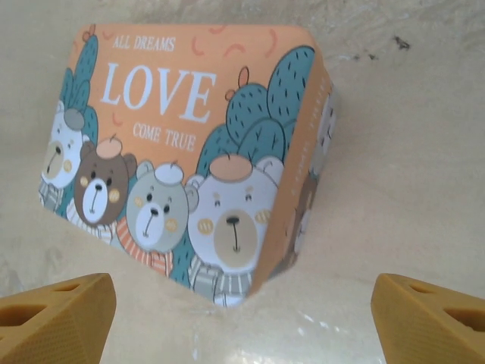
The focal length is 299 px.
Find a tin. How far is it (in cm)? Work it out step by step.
Location: (189, 151)
Opposite edges: (153, 268), (220, 25)
Span in pixels = sqrt((220 - 153)^2 + (268 - 25)^2) = 252 px
Real span ≈ 12.7 cm
Depth = focal length * real span / span in pixels = 299 * 12.7 / 252 = 15.1 cm
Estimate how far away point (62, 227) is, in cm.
31.5
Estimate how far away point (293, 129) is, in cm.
12.4
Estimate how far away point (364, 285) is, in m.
0.173
